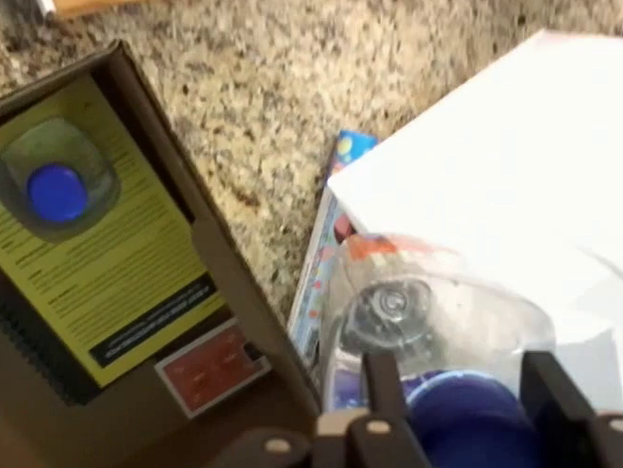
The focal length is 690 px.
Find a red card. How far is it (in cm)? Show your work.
Location: (213, 365)
Edge pixels: (196, 340), (230, 396)
Size in the image = sqrt((230 - 196)**2 + (396 - 340)**2) = 66 px
Real size ~ 6.4 cm
Depth = focal length * real size / size in the image = 690 * 6.4 / 66 = 66.9 cm
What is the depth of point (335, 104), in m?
0.63
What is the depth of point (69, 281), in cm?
55.2
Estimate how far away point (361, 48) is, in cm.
62.2
